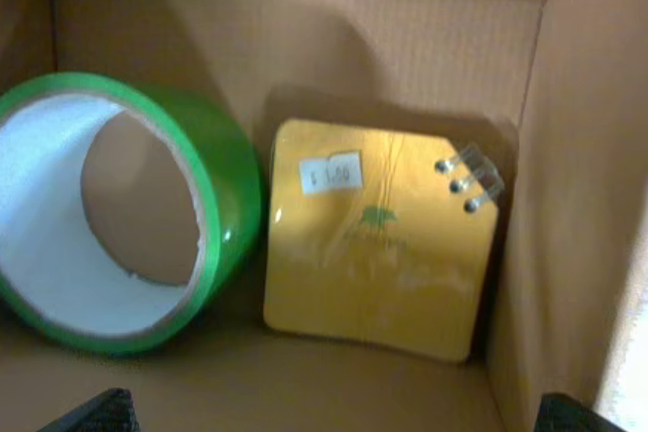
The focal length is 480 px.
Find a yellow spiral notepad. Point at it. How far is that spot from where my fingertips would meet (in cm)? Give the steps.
Where the fingertips would meet: pixel (336, 413), depth ≈ 9.5 cm
Yellow spiral notepad: pixel (382, 207), depth ≈ 17.2 cm
Forward = object depth - fingertip depth = 17.2 - 9.5 = 7.7 cm
Right of the fingertips ≈ 1.6 cm
Down from the fingertips ≈ -4.5 cm
Distance = √(forward² + right² + down²) = √(7.7² + 1.6² + (-4.5)²) = 9.1 cm
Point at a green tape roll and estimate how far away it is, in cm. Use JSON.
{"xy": [107, 311], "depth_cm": 17.6}
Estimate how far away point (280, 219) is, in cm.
17.8
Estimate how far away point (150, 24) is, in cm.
18.3
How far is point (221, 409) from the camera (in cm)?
13.9
